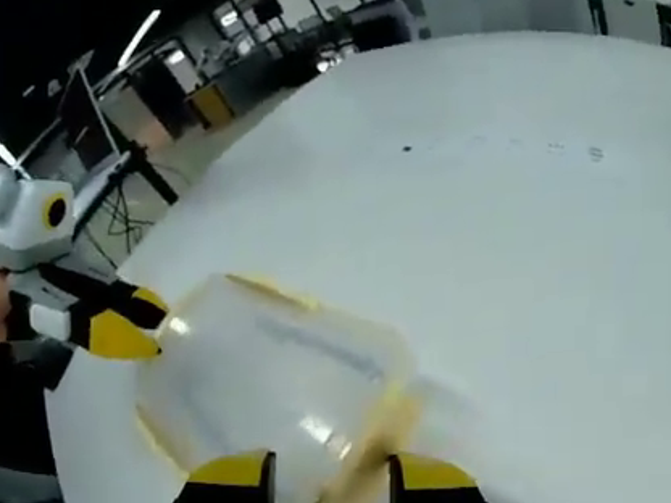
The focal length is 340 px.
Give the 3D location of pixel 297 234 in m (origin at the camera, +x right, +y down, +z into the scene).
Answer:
(-0.039, -0.018, 0.354)

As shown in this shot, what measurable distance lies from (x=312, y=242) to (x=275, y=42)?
17.666 feet

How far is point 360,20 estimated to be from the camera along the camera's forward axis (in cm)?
388.5

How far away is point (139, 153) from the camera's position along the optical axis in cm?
67.2

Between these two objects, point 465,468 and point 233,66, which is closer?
point 465,468

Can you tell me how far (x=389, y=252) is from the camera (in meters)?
0.276

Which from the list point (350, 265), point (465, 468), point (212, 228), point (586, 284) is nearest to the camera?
point (465, 468)

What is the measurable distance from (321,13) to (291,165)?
5.698 meters

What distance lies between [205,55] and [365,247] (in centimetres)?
583.7

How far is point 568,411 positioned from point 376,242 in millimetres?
200

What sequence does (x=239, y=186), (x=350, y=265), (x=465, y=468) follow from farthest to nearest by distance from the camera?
(x=239, y=186)
(x=350, y=265)
(x=465, y=468)

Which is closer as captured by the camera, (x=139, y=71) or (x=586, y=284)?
(x=586, y=284)

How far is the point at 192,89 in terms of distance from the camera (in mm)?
4844

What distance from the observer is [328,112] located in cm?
60.9

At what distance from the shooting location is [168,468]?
216 millimetres

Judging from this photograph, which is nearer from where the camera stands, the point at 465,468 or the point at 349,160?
the point at 465,468

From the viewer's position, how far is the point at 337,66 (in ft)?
3.005

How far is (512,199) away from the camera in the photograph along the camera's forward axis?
0.258 metres

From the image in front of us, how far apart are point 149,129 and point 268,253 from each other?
232.68 inches

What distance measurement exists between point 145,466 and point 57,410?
324mm

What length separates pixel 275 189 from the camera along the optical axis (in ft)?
1.503

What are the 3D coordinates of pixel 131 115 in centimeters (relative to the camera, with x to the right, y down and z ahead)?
(-338.4, -246.6, 474.9)

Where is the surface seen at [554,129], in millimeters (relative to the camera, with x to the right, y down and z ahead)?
(233, -142, 300)
